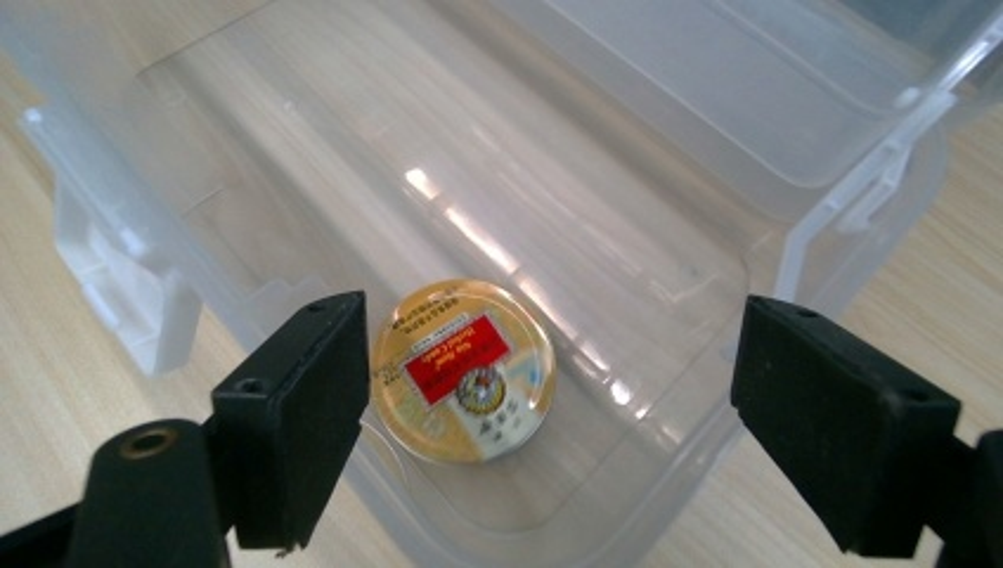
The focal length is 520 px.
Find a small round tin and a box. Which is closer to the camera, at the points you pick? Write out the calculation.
Small round tin: at (462, 349), depth ≈ 19.9 cm
Box: at (311, 150), depth ≈ 26.2 cm
Comparison: 19.9 < 26.2
Answer: small round tin
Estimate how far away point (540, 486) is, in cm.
20.3
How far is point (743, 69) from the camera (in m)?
0.291
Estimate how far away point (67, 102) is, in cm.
14.3
